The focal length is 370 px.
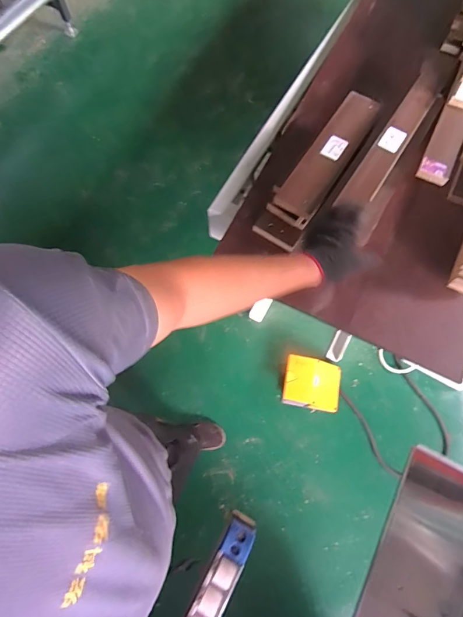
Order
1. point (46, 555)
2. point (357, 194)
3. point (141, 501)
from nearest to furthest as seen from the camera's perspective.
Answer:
point (46, 555)
point (141, 501)
point (357, 194)

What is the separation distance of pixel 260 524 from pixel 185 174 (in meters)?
1.55

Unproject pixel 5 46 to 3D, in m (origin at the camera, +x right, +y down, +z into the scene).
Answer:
(-1.247, -1.443, 2.052)

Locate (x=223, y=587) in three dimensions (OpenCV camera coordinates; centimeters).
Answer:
(-1.1, 39.2, 52.2)

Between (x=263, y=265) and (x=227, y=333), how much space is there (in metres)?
1.07

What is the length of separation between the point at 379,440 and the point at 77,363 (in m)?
1.50

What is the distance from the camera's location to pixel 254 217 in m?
0.87

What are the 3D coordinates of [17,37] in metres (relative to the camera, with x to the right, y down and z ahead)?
(-1.156, -1.465, 2.012)

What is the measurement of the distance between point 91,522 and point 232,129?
1.94 m

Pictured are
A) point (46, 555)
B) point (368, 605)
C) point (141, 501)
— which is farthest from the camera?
point (368, 605)

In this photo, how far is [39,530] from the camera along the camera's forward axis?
214mm

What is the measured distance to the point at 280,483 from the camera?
1.42 m

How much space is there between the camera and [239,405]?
148.7 centimetres

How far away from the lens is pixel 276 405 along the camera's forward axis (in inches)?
58.75

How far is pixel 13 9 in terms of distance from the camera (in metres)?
1.77

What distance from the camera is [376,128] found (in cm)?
84.1

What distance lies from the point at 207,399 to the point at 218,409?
0.191ft

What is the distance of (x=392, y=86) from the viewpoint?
1.04 metres

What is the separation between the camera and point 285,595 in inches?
51.75

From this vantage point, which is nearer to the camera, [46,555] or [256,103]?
[46,555]

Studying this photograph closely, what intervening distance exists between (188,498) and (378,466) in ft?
2.42

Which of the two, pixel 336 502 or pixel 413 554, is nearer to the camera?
pixel 336 502

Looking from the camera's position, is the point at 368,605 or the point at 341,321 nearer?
the point at 341,321
